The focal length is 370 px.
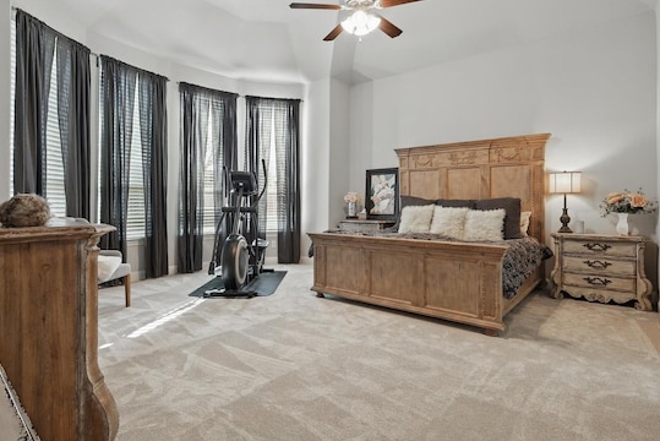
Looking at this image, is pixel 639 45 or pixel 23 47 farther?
pixel 639 45

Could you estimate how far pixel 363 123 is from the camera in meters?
6.66

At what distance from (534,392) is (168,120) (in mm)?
5614

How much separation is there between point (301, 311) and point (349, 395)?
1665 millimetres

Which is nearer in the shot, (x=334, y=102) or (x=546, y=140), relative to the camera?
(x=546, y=140)

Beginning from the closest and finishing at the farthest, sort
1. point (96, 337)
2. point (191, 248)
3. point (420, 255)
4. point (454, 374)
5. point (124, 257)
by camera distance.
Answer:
point (96, 337), point (454, 374), point (420, 255), point (124, 257), point (191, 248)

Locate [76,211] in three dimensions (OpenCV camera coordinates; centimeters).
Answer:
(-293, -11, 424)

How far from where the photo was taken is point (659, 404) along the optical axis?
2.07 meters

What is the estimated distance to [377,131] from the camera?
21.2ft

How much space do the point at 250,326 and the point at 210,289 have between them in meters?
1.55

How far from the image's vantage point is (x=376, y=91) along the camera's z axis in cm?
647

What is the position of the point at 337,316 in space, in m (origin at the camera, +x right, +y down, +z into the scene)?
(0.07, 0.92, 3.61)

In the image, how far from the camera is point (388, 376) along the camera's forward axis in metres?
2.37

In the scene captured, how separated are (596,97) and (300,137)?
4.43 m

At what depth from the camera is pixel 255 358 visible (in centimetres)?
264

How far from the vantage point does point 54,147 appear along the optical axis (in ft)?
13.4

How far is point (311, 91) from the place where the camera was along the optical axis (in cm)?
668

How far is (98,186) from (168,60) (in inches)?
87.2

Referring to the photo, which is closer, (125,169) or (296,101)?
(125,169)

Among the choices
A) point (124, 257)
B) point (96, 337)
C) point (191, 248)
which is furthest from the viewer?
point (191, 248)

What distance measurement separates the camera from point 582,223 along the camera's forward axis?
447 centimetres

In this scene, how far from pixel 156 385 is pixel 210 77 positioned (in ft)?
17.1

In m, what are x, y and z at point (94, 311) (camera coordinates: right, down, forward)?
(-0.86, 0.33, 1.36)
